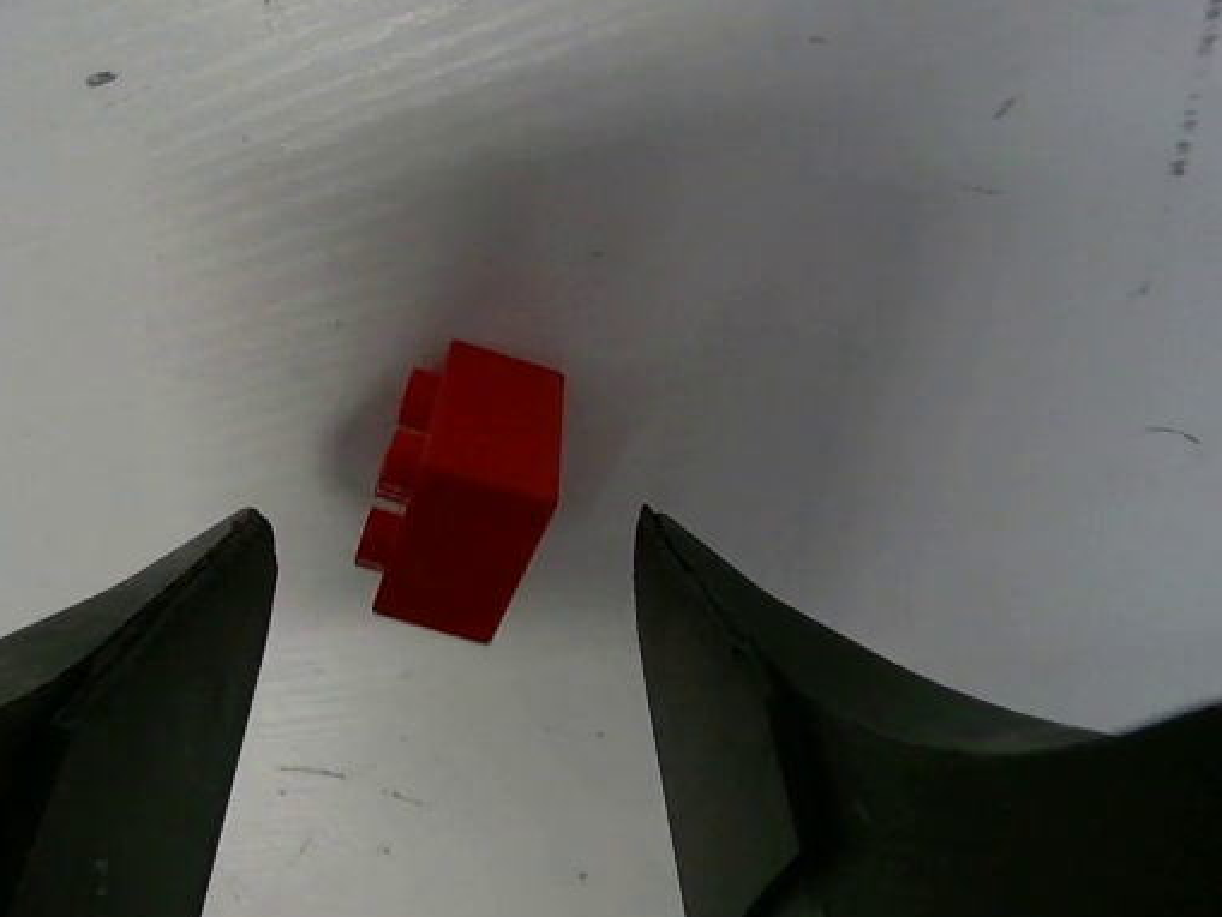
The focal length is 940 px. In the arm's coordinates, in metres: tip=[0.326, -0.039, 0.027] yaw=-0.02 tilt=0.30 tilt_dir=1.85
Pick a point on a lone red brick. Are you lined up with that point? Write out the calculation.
Lone red brick: pixel (474, 490)
Spot straight below the gripper: (453, 533)
Error right in the image ≈ 0.005 m
Error up in the image ≈ 0.019 m
Image right, in the arm's axes = (cos(yaw), sin(yaw)) = (cos(-0.02), sin(-0.02)) = (1.000, -0.020)
Image up, in the arm's axes = (-sin(yaw), cos(yaw)) = (0.020, 1.000)
Move = error right * image right + error up * image up = 0.005 * (1.000, -0.020) + 0.019 * (0.020, 1.000) = (0.005, 0.019) m
Goal = tip + move = (0.326, -0.039) + (0.005, 0.019) = (0.331, -0.020) m
Distance to move = sqrt(0.005^2 + 0.019^2) = 0.01965 m
Lined up (within 0.02 m)? 0.01965 < 0.02, so yes
